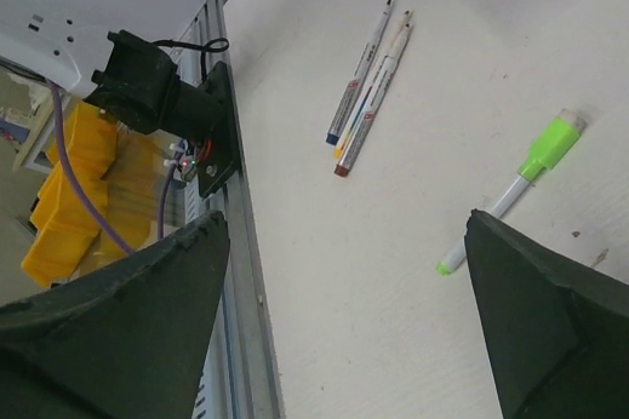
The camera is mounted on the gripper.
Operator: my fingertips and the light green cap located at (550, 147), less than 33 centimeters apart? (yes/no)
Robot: yes
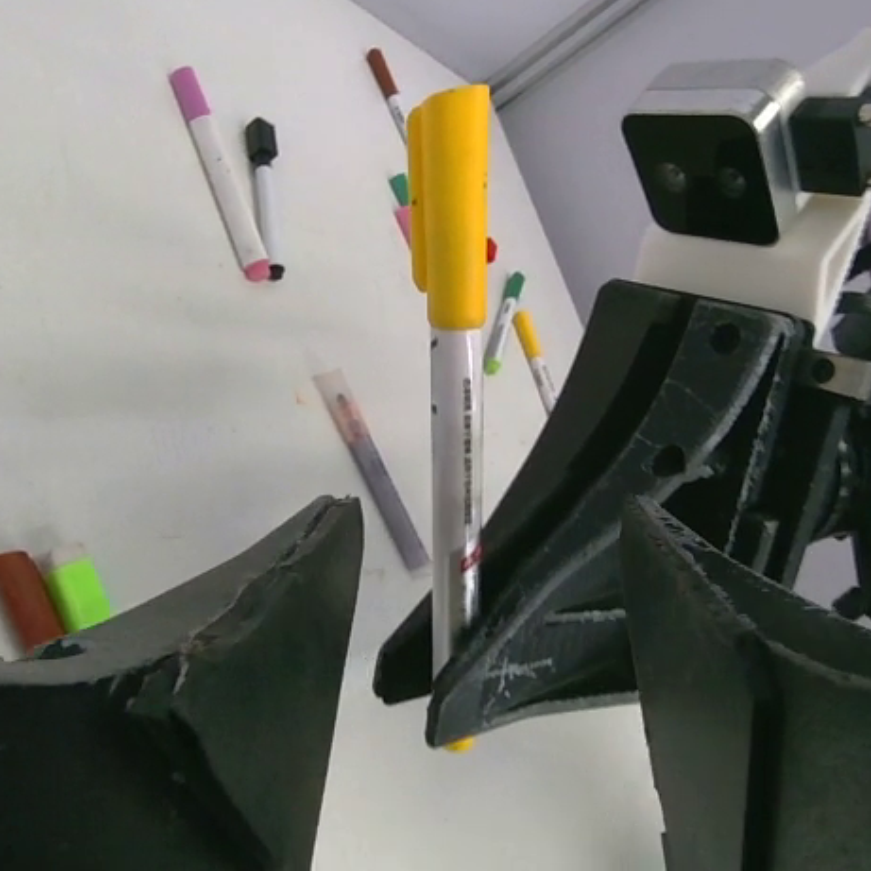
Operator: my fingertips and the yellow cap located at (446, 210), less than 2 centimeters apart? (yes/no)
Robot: no
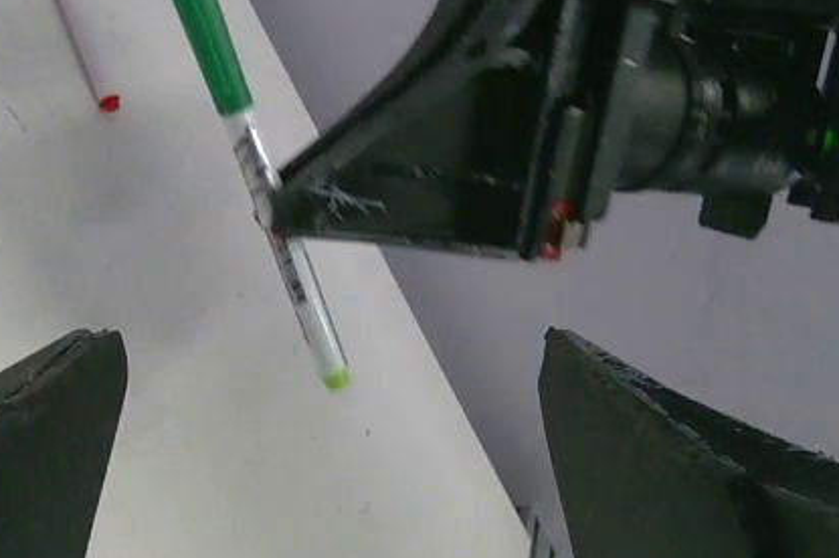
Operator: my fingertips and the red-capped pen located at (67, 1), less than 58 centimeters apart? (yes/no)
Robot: yes
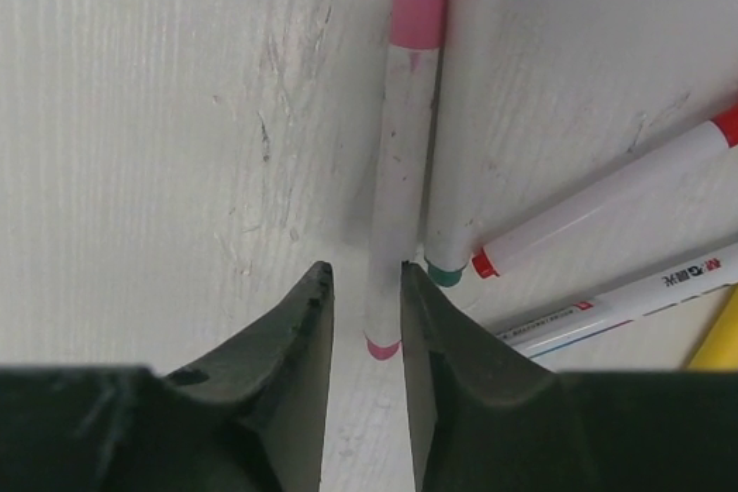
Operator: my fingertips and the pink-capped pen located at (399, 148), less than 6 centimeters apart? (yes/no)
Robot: yes
